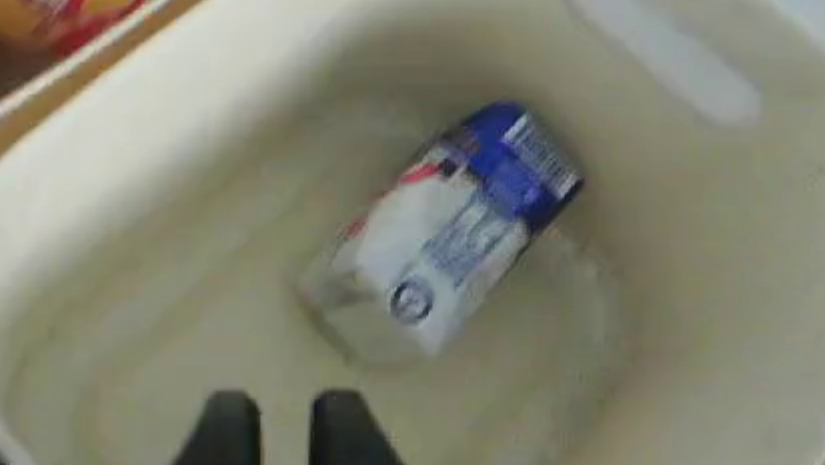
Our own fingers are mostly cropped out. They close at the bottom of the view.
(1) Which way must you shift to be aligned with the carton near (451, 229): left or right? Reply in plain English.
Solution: The side of the gripper that the carton is on is the right.
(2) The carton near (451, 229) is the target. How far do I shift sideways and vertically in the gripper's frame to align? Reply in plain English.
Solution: The sideways and vertical offset from the gripper's axis to the carton near (451, 229) is 0.053 m to the right and 0.053 m down.
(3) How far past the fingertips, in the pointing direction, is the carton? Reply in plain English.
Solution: The approach depth from the fingertips to the carton is about 0.201 m.
